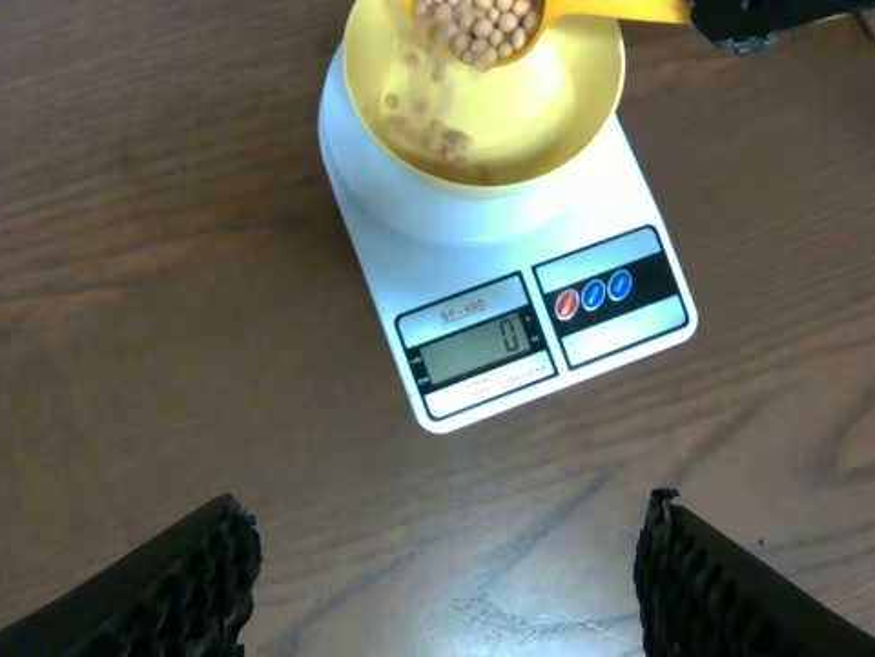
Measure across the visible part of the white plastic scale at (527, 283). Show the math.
Physical span ≈ 15.0 cm
Opposite edges: (358, 254), (631, 152)
Span in pixels = sqrt((631 - 358)^2 + (254 - 152)^2) = 291 px
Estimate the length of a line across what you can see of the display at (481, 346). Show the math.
Physical span ≈ 5.1 cm
Opposite edges: (427, 367), (524, 330)
Span in pixels = sqrt((524 - 427)^2 + (367 - 330)^2) = 104 px
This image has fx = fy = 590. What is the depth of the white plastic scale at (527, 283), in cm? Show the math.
Depth = focal length * physical span / span in pixels = 590 * 15.0 / 291 = 30.4 cm
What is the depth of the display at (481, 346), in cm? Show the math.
Depth = focal length * physical span / span in pixels = 590 * 5.1 / 104 = 28.9 cm
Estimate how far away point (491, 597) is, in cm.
29.0
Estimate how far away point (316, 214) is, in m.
0.321
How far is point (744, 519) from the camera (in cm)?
29.8
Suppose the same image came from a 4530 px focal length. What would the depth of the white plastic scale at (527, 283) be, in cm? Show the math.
Depth = focal length * physical span / span in pixels = 4530 * 15.0 / 291 = 233.5 cm
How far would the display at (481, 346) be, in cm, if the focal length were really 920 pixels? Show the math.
Depth = focal length * physical span / span in pixels = 920 * 5.1 / 104 = 45.1 cm
